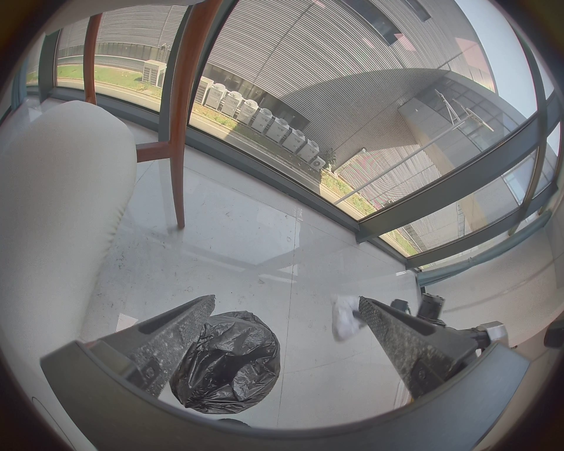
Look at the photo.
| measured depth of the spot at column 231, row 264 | 573 mm |
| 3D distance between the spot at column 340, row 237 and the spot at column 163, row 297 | 1080 mm |
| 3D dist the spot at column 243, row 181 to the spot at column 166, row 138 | 421 mm |
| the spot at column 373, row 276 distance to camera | 1186 mm |
